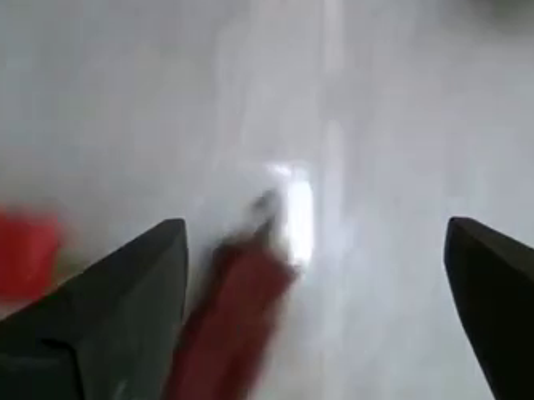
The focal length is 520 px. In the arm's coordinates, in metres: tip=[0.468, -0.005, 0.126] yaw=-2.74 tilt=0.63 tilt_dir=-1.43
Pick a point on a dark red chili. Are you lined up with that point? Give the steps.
Dark red chili: pixel (229, 328)
Going straight down, the gripper lands at: (254, 263)
Offset right in the picture ≈ -0.009 m
Offset up in the picture ≈ -0.023 m
Picture right, in the arm's axes = (cos(yaw), sin(yaw)) = (cos(-2.74), sin(-2.74)) = (-0.920, -0.391)
Picture up, in the arm's axes = (-sin(yaw), cos(yaw)) = (0.391, -0.920)
Move = offset right × picture right + offset up × picture up = -0.009 × (-0.920, -0.391) + (-0.023) × (0.391, -0.920) = (-0.001, 0.025) m
Target = tip + move = (0.468, -0.005) + (-0.001, 0.025) = (0.467, 0.020) m
Length of the move = √((-0.001)² + 0.025²) = 0.025 m
Lined up (within 0.02 m)? 0.025 ≥ 0.02, so no
